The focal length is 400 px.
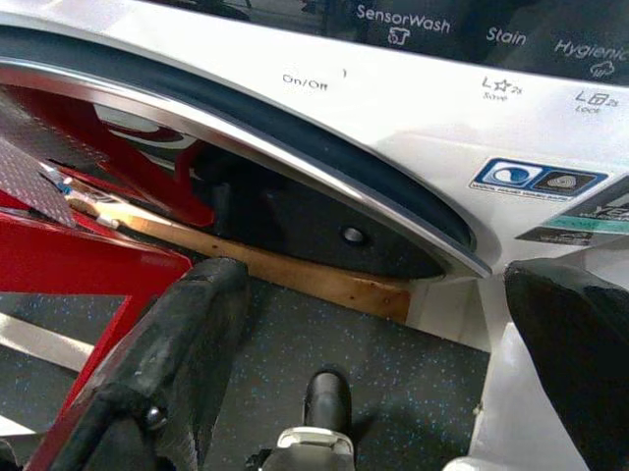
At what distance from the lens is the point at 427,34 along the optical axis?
0.378 ft

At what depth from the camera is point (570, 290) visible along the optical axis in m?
0.077

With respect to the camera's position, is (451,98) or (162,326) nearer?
(162,326)

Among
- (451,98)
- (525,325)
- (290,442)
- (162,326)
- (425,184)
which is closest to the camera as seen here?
(162,326)

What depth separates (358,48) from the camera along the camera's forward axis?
12.6 centimetres

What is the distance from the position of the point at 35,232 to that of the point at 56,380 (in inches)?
15.69

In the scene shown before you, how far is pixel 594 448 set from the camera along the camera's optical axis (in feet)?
0.242

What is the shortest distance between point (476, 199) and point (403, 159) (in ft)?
0.166

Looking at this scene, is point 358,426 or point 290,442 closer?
point 290,442

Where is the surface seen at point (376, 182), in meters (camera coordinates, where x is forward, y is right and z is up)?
(0.189, 0.029, 0.024)

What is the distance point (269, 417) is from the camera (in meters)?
0.625

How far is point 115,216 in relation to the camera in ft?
2.373

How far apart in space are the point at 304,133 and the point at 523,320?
0.119m

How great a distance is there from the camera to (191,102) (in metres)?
0.174

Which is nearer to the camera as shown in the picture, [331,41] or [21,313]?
[331,41]

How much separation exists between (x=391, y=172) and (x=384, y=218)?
23 mm

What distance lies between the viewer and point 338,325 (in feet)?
2.109

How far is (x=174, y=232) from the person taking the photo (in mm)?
711

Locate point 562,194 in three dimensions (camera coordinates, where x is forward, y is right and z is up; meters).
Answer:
(0.181, 0.113, 0.017)

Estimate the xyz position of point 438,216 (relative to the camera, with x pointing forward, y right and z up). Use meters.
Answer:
(0.216, 0.067, 0.008)

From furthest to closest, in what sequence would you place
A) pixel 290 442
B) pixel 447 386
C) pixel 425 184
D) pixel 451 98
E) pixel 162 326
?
pixel 447 386 → pixel 290 442 → pixel 425 184 → pixel 451 98 → pixel 162 326

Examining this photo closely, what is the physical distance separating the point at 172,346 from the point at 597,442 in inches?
3.06

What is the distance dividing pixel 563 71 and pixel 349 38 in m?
0.064
